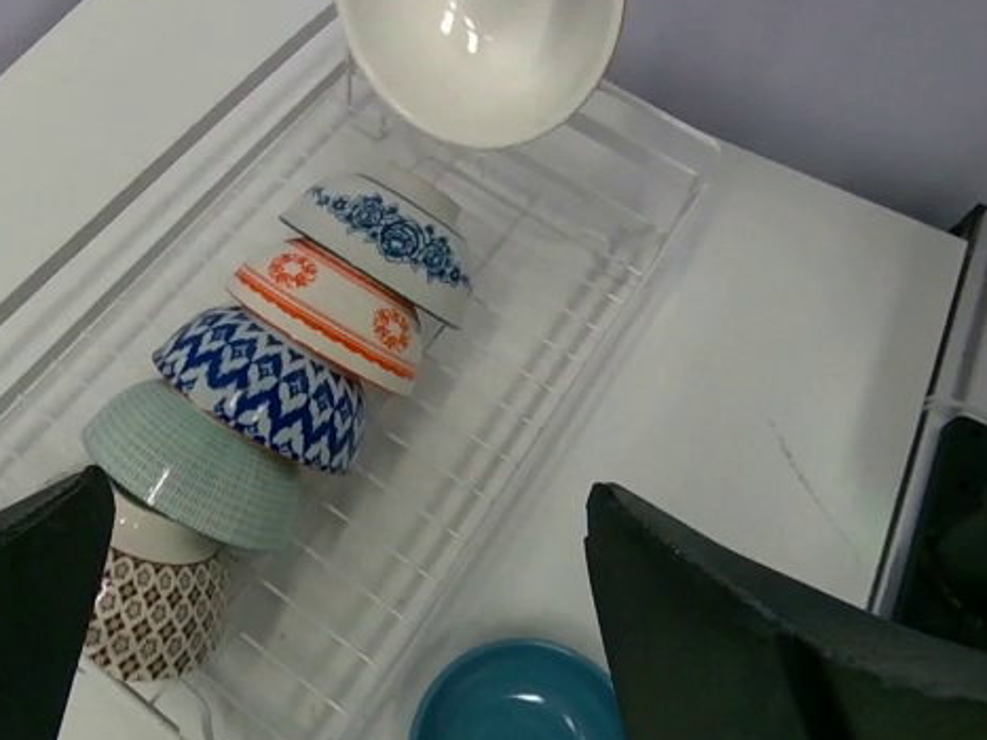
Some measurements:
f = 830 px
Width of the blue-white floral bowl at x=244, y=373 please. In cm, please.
The blue-white floral bowl at x=244, y=373 is approximately 4.8 cm in width.

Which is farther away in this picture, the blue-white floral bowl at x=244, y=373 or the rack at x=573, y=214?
Ranking the blue-white floral bowl at x=244, y=373 and the rack at x=573, y=214 by depth, the farther comes out as the rack.

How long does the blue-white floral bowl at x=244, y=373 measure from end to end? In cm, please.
Along its longest axis, the blue-white floral bowl at x=244, y=373 measures 10.2 cm.

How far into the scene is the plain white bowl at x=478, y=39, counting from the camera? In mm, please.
The z-distance from the camera to the plain white bowl at x=478, y=39 is 325 mm.

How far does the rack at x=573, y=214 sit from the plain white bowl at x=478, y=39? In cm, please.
The estimated distance from the rack at x=573, y=214 to the plain white bowl at x=478, y=39 is 28.4 cm.

